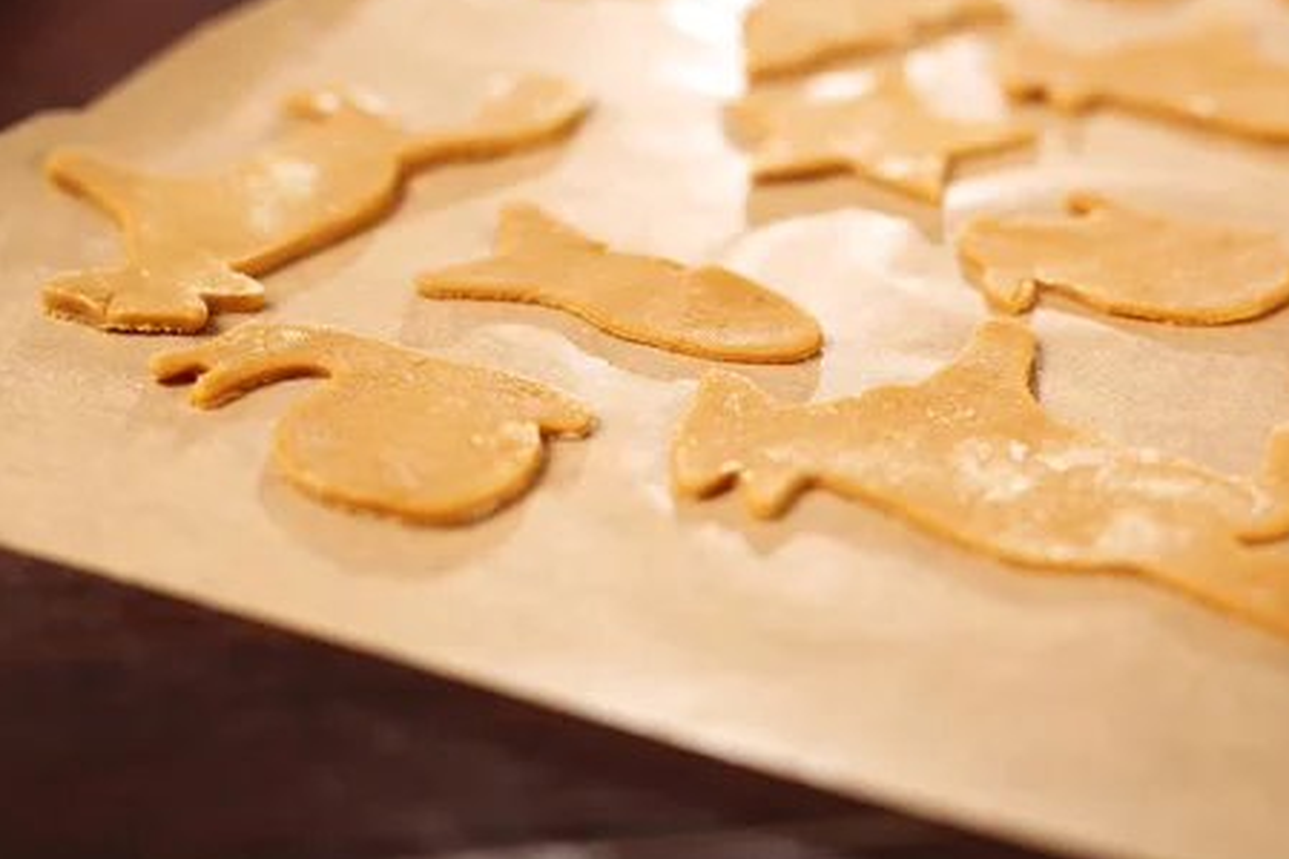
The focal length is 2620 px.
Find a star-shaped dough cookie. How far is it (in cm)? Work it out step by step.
Position in the image: (871, 136)
Edges: (736, 110), (1026, 142)
Size in the image = sqrt((1026 - 736)^2 + (142 - 110)^2) = 292 px
Physical size ≈ 5.6 cm
Depth = focal length * physical size / size in the image = 2620 * 5.6 / 292 = 50.2 cm
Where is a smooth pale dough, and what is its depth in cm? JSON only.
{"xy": [1086, 498], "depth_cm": 40.7}
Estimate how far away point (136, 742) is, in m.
0.366
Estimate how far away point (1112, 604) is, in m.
0.392
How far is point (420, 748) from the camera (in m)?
0.368
